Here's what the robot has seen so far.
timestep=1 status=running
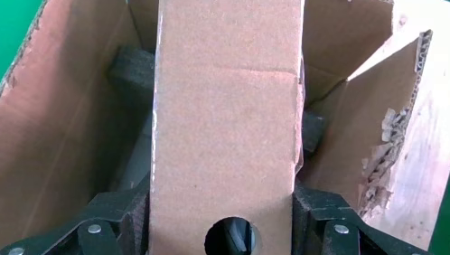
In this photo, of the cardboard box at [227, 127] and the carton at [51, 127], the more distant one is the carton.
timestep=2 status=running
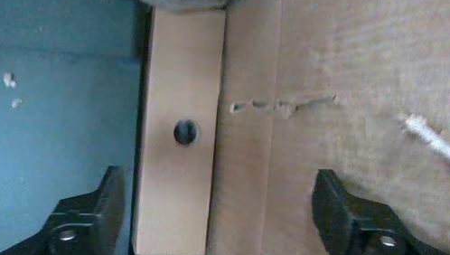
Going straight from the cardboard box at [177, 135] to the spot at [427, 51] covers 17.5 centimeters.
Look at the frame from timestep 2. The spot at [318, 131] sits 16.9 centimeters from the camera.
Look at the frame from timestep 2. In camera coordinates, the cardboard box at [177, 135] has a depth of 26.9 centimeters.
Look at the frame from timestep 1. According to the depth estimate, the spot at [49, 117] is 36.8 centimeters from the camera.
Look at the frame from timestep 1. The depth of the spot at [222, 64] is 13.9 centimeters.
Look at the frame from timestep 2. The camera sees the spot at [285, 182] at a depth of 19.0 centimeters.
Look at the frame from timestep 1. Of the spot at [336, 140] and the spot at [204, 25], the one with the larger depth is the spot at [336, 140].
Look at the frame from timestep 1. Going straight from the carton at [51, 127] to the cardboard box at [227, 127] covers 29.5 centimeters.
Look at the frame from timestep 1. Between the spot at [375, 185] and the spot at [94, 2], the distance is 29.0 centimeters.
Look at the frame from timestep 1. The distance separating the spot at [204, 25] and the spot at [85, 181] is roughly 42.0 centimeters.
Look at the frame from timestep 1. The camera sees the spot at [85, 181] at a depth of 50.6 centimeters.
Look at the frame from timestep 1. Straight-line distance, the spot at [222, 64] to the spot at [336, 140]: 30.6 centimeters.
